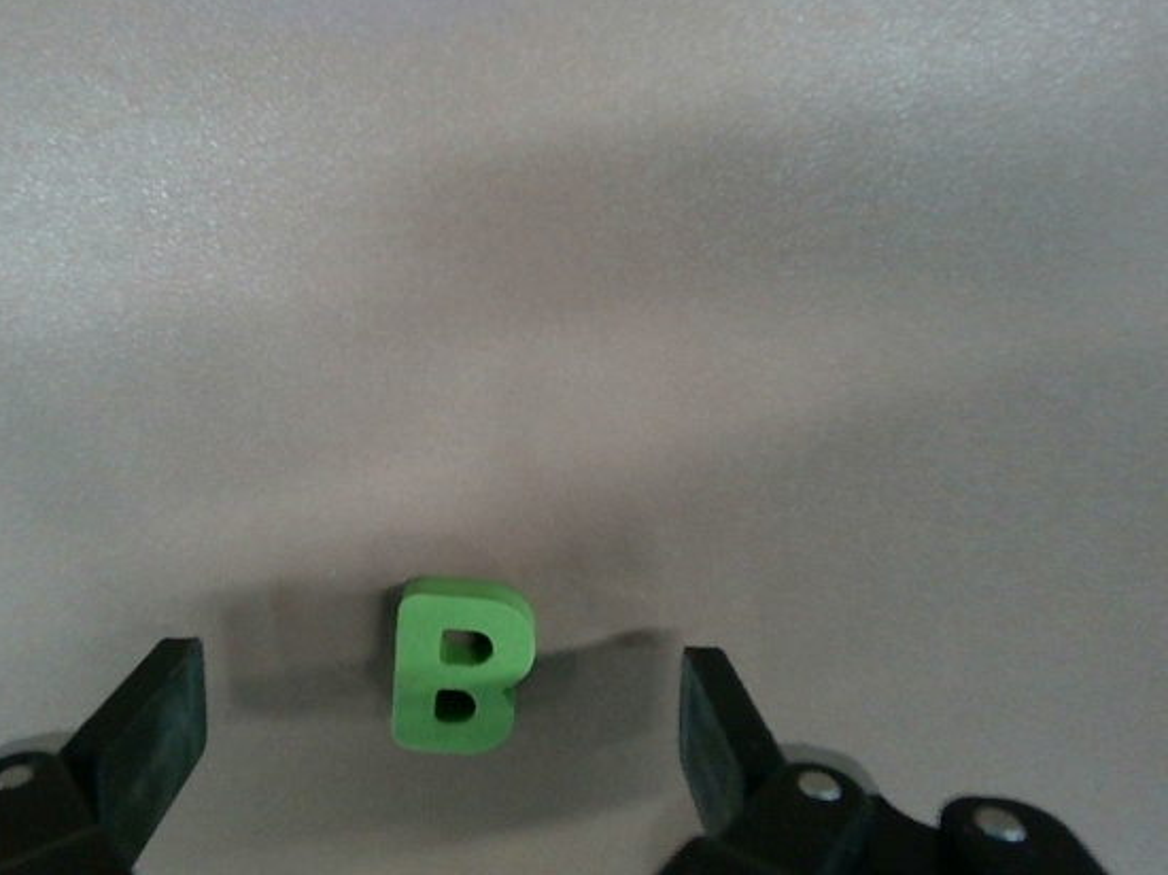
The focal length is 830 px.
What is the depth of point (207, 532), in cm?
15.1
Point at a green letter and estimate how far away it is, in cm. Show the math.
Position in the image: (468, 631)
Opposite edges: (460, 753), (468, 581)
Span in pixels = √((468 − 460)² + (753 − 581)²) = 172 px
Actual span ≈ 3.2 cm
Depth = focal length × actual span / span in pixels = 830 × 3.2 / 172 = 15.4 cm
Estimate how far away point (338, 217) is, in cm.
14.0
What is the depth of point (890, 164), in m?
0.14
